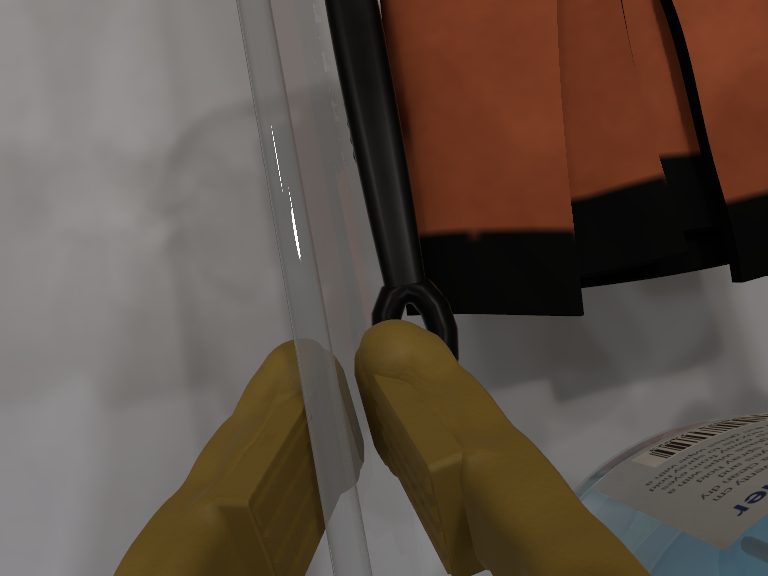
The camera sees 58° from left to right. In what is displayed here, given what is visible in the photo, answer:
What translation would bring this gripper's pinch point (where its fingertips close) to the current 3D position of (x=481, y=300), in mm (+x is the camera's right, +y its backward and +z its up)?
(28, -29, 17)

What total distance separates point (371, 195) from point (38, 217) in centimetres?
16.3

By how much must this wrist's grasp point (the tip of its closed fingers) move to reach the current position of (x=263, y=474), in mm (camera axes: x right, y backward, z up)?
(-13, 35, -7)

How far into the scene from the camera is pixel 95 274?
0.261 meters

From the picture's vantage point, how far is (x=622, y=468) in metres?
0.160

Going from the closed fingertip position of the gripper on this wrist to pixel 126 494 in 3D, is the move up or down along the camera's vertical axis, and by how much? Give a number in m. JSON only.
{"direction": "down", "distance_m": 0.054}

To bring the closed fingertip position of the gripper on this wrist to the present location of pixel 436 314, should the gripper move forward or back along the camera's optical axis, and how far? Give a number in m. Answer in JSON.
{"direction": "forward", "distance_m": 0.027}

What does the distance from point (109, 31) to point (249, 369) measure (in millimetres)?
147

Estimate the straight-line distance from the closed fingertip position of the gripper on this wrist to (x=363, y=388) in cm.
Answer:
1.3

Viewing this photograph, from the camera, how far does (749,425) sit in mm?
147

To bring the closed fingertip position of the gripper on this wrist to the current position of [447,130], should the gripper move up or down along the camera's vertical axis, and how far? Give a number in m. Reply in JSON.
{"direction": "up", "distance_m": 0.060}

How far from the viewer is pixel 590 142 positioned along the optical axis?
0.177 metres

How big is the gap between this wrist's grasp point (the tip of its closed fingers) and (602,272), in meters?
0.073

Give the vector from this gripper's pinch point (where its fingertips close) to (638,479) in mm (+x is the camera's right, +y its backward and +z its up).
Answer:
(59, -12, -21)

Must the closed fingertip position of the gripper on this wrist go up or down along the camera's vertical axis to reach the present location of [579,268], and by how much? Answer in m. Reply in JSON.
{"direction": "up", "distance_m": 0.025}

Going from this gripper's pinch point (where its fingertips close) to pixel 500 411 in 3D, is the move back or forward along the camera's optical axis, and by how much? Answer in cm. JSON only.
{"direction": "back", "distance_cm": 3.1}

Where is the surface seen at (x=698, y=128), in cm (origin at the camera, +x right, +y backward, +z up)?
(8.0, -17.6, 4.1)

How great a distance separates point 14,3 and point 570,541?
30.0 centimetres

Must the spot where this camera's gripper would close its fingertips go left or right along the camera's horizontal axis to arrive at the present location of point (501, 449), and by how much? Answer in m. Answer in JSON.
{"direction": "right", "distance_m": 0.021}

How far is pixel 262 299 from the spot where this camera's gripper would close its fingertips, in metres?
0.132
